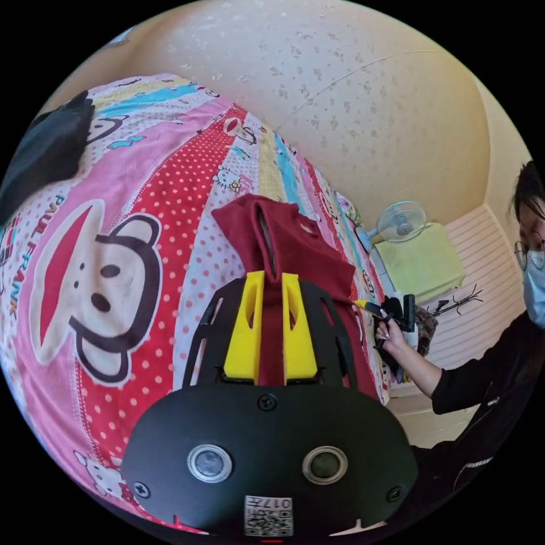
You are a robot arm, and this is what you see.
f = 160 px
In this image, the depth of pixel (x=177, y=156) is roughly 0.247 m.
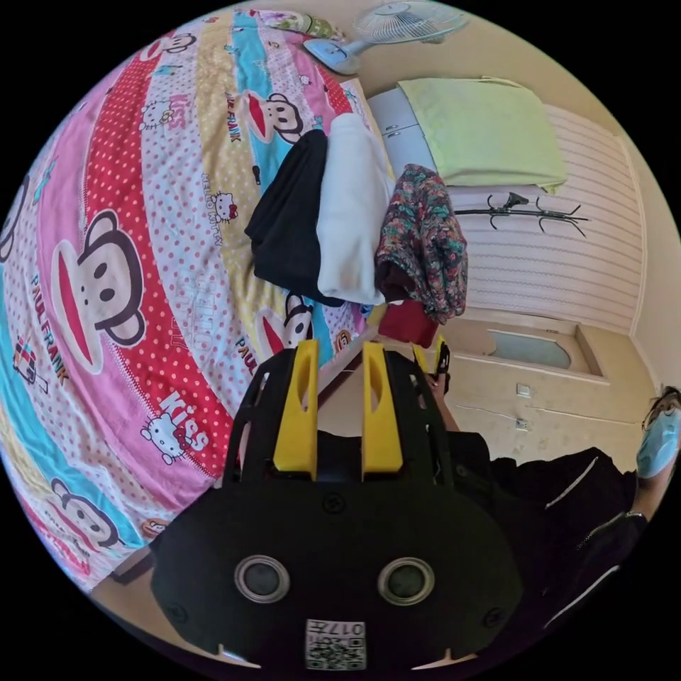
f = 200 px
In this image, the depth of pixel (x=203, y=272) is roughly 0.302 m.
